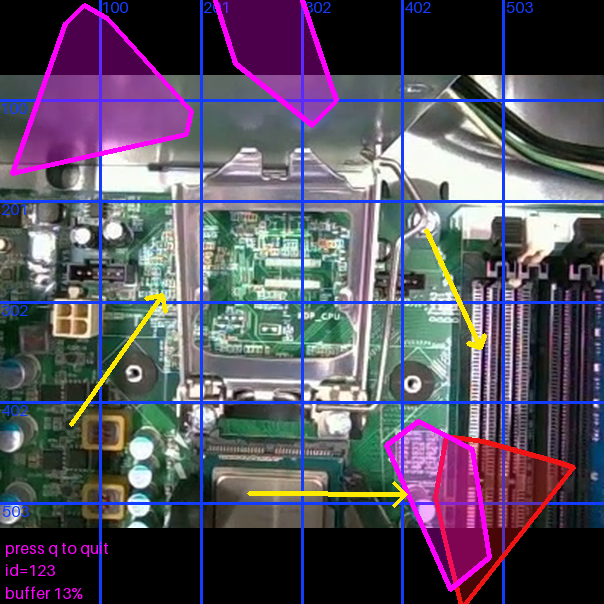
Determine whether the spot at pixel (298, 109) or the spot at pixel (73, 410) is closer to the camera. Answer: The spot at pixel (298, 109).
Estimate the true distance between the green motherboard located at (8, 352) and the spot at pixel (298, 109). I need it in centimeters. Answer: About 11 centimeters.
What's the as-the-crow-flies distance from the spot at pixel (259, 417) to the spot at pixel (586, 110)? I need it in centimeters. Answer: About 13 centimeters.
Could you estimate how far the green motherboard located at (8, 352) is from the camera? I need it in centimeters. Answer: About 16 centimeters.
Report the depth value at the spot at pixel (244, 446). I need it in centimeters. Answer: About 16 centimeters.
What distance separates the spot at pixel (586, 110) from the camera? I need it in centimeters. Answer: About 18 centimeters.
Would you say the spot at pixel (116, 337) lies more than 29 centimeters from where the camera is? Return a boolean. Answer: False
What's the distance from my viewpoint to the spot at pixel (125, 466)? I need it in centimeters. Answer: About 16 centimeters.
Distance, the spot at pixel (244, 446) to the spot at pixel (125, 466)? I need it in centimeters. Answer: About 3 centimeters.
